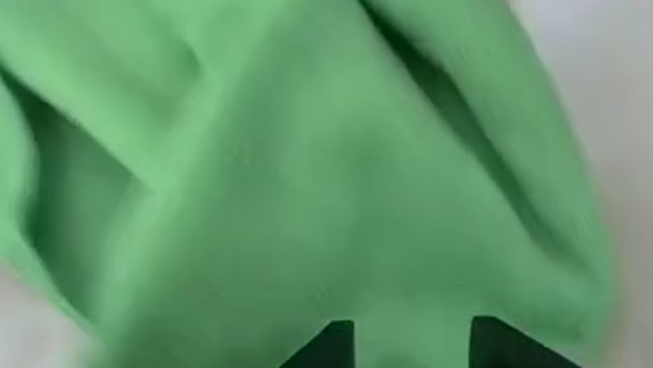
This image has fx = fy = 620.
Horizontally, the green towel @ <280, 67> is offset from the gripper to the left.
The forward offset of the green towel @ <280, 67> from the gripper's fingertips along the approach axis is 1.7 in.
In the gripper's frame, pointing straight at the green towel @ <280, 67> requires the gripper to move up.
